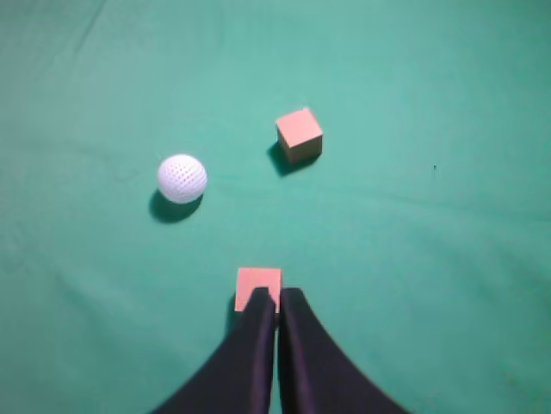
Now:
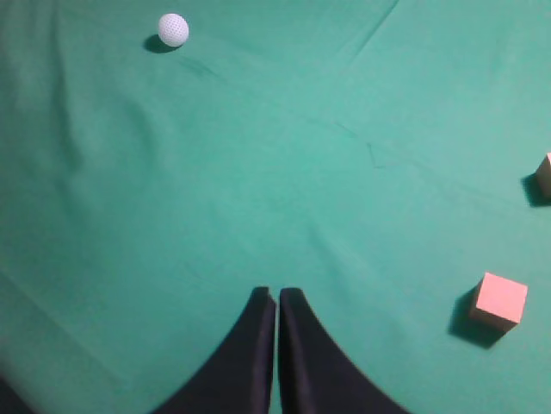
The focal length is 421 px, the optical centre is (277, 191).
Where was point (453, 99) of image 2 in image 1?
[194, 81]
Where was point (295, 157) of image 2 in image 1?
[29, 196]
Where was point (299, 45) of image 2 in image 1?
[11, 53]
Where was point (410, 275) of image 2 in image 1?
[181, 298]
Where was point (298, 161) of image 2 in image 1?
[34, 201]
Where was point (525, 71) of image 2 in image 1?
[259, 33]
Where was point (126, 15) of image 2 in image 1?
out of view
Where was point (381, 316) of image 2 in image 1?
[157, 359]
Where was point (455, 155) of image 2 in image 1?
[207, 145]
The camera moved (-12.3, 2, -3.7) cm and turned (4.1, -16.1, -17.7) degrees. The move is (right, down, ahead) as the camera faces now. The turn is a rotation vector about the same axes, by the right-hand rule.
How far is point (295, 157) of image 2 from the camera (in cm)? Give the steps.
In image 1: (29, 196)
Lens distortion: small
Corrected for the turn = (29, 196) rotated by (-4.1, 16.1, 17.7) degrees = (172, 173)
Shift in x = 172 - 295 = -123 px
Pixels from centre = 172 - 277 = -105 px
Depth = (focal length * move right - pixels from centre * move ahead) / shift = (421 * (-12.3) - (-105) * (-3.7)) / (-123) = (-5178.3 - 388.5) / (-123) = -5566.8 / (-123) = 45.3 cm
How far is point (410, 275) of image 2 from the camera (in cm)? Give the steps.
In image 1: (181, 298)
Lens distortion: small
Corrected for the turn = (181, 298) rotated by (-4.1, 16.1, 17.7) degrees = (266, 310)
Shift in x = 266 - 410 = -144 px
Pixels from centre = 266 - 277 = -11 px
Depth = (focal length * move right - pixels from centre * move ahead) / shift = (421 * (-12.3) - (-11) * (-3.7)) / (-144) = (-5178.3 - 40.7) / (-144) = -5219 / (-144) = 36.2 cm
